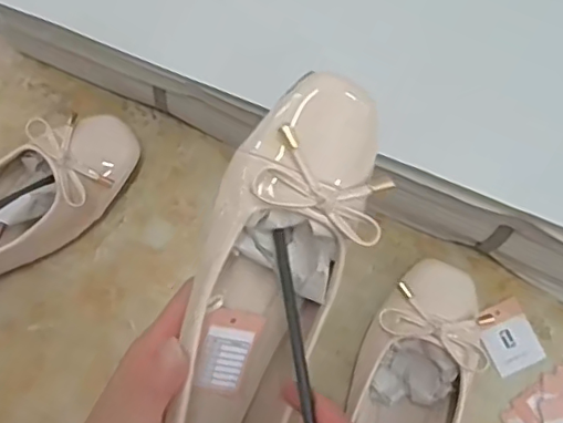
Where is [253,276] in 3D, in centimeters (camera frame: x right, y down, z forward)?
(-1.6, 3.6, 34.6)

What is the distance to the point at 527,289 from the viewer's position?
19.31 inches

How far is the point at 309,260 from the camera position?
0.329 metres

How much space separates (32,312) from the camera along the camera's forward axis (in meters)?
0.455

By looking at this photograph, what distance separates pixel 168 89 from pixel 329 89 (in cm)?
17.2

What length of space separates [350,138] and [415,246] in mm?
186

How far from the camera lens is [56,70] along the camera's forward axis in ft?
1.699

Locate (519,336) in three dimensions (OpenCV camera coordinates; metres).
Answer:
(0.173, 0.092, 0.476)

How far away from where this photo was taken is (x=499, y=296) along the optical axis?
485mm

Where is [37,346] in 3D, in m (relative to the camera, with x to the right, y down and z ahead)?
(-0.182, 0.100, 0.449)

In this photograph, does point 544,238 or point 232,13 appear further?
point 232,13

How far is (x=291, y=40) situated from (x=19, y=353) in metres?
0.314

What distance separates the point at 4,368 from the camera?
44.4cm

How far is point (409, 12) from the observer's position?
0.501m

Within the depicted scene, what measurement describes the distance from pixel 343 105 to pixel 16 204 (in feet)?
0.830

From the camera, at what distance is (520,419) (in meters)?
0.458

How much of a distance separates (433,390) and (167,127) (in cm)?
28.1

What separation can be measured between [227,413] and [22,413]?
182 mm

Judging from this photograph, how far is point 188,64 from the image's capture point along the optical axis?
474mm

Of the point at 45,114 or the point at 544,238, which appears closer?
the point at 544,238
